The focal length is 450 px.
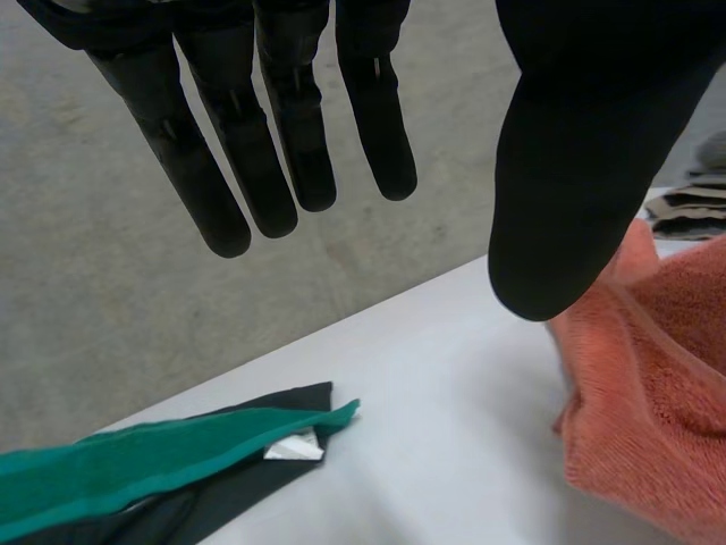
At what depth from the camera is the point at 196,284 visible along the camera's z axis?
2.158ft

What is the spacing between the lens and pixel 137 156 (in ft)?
2.00

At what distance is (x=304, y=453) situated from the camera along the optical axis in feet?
1.21

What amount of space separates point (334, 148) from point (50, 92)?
380 mm

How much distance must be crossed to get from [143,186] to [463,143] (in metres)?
0.51

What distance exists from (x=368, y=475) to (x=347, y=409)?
0.07 meters

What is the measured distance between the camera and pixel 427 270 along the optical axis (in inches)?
30.78

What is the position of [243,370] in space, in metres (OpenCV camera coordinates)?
(-0.181, 0.141, 0.665)

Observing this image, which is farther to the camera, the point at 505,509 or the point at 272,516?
the point at 272,516

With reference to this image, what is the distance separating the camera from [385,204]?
739mm

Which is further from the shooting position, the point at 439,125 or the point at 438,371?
the point at 439,125

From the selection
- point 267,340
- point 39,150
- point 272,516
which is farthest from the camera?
point 267,340

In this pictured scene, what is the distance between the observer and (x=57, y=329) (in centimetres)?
60.5

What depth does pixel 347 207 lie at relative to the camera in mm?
719

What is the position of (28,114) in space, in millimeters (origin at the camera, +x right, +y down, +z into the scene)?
(-426, -206, 561)

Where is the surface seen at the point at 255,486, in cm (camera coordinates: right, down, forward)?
(-8.8, 17.1, 36.1)

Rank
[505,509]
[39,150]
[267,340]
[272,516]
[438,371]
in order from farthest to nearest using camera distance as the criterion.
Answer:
1. [267,340]
2. [39,150]
3. [438,371]
4. [272,516]
5. [505,509]

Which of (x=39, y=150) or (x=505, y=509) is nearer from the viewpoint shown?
(x=505, y=509)

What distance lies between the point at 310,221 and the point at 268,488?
16.84 inches

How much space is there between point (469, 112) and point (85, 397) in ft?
2.46

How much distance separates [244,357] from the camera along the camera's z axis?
0.69 m

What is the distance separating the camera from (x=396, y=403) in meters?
0.43

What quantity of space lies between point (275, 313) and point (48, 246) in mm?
319
